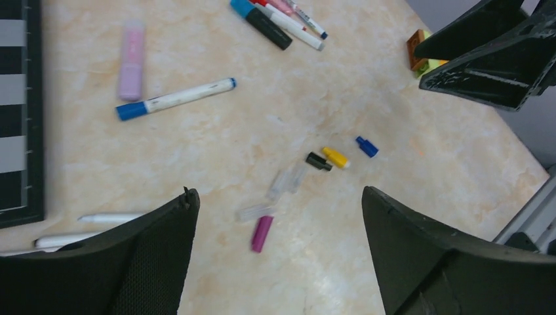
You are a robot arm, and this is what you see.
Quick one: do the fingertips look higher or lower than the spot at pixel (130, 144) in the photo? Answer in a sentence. In the photo, the fingertips appear lower than the spot at pixel (130, 144).
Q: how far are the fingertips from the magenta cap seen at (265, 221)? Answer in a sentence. That's about 0.179 m.
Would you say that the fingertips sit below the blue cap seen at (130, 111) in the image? Yes.
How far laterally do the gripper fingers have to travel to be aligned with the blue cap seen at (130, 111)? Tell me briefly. Best guess: 0.172 m to the left.
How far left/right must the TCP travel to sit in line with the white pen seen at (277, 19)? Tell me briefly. Close to 0.009 m to the left.
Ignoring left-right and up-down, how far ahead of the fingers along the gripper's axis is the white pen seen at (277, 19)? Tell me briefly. Around 0.357 m to go.
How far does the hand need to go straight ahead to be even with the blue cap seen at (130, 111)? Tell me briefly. Still 0.163 m.
